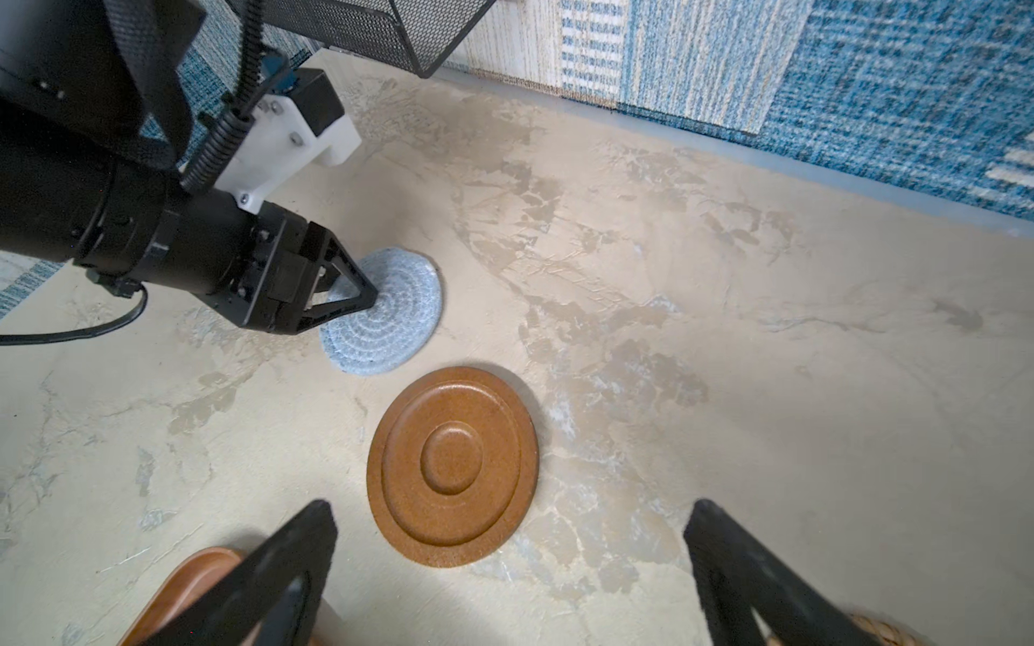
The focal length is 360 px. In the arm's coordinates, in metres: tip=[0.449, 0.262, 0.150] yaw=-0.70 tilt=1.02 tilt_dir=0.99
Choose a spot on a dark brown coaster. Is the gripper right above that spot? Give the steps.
Dark brown coaster: pixel (453, 464)
Going straight down, the gripper lands at: (550, 540)
Offset right in the picture ≈ -0.058 m
Offset up in the picture ≈ 0.039 m
Picture right, in the arm's axes = (cos(yaw), sin(yaw)) = (cos(-0.70), sin(-0.70)) = (0.765, -0.644)
Picture up, in the arm's axes = (-sin(yaw), cos(yaw)) = (0.644, 0.765)
Move = offset right × picture right + offset up × picture up = -0.058 × (0.765, -0.644) + 0.039 × (0.644, 0.765) = (-0.019, 0.067) m
New position = tip + move = (0.449, 0.262) + (-0.019, 0.067) = (0.430, 0.329) m
Length of the move = √((-0.019)² + 0.067²) = 0.070 m
Lined up (within 0.02 m)? 0.070 ≥ 0.02, so no
